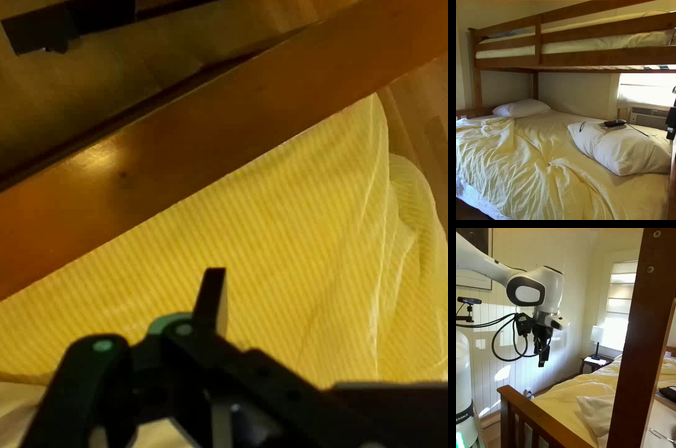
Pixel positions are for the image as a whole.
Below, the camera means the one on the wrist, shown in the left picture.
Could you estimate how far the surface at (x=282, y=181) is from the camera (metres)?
0.468 m.
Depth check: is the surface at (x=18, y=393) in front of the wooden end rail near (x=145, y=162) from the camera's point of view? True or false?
False.
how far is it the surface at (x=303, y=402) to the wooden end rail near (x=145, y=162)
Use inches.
10.7 in.
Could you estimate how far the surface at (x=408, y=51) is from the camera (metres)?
0.348 m.
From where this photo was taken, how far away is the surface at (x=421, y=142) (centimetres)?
127.6 cm.
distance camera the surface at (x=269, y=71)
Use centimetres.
33.1 cm.
